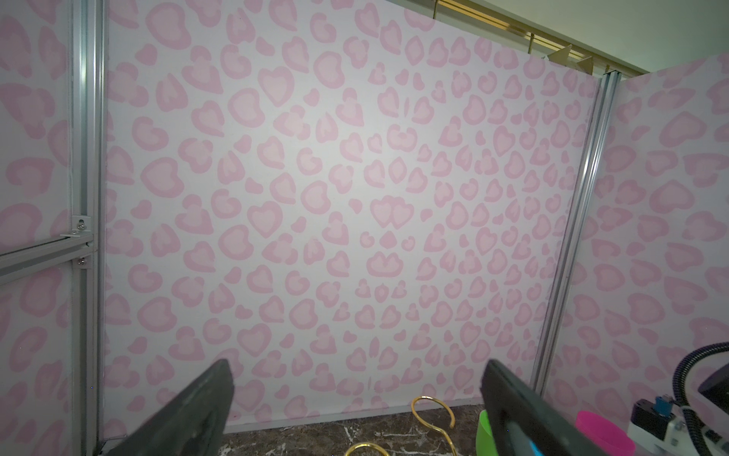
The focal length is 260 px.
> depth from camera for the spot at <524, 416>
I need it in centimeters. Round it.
7 centimeters
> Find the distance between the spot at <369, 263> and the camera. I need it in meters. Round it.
0.65 meters
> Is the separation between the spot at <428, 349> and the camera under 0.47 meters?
nope
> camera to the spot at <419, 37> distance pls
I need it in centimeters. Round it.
61 centimeters
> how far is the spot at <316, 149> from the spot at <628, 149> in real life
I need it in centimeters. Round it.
85 centimeters
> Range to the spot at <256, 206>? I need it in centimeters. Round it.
56 centimeters
